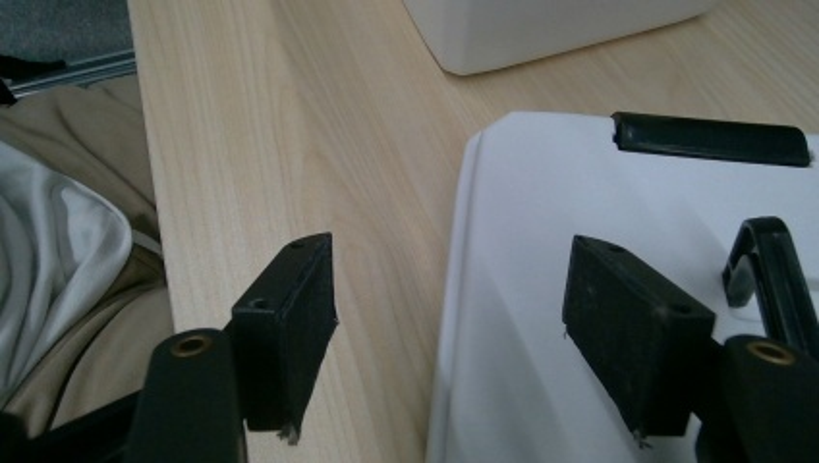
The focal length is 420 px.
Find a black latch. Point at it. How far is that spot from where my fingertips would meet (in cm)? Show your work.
Where the fingertips would meet: at (442, 255), depth ~ 11.2 cm
Black latch: at (709, 137), depth ~ 15.6 cm
Forward = object depth - fingertip depth = 15.6 - 11.2 = 4.4 cm
Right of the fingertips ~ 10.4 cm
Down from the fingertips ~ -4.2 cm
Total distance = sqrt(forward**2 + right**2 + down**2) = sqrt(4.4**2 + 10.4**2 + (-4.2)**2) = 12.0 cm
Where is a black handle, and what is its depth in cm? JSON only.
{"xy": [767, 255], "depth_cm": 8.8}
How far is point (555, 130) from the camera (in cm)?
16.4
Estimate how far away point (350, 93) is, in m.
0.211
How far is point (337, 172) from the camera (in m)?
0.191
